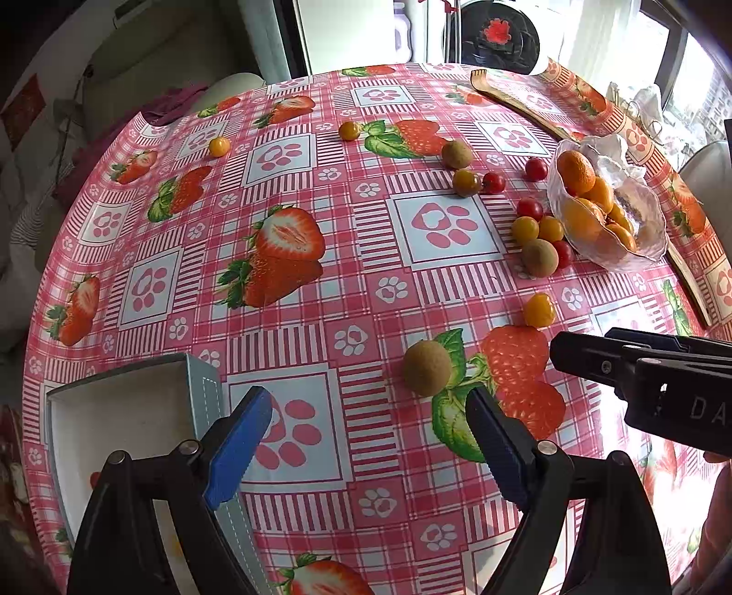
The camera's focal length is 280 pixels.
After exchanging the positions of the red cherry tomato at (537, 170) and the brown round fruit at (428, 366), would the camera see the brown round fruit at (428, 366) as the nearer of the two? No.
If something struck the red cherry tomato at (537, 170) on its left as seen in the photo, would the red cherry tomato at (537, 170) move toward the edge or the middle of the frame? The edge.
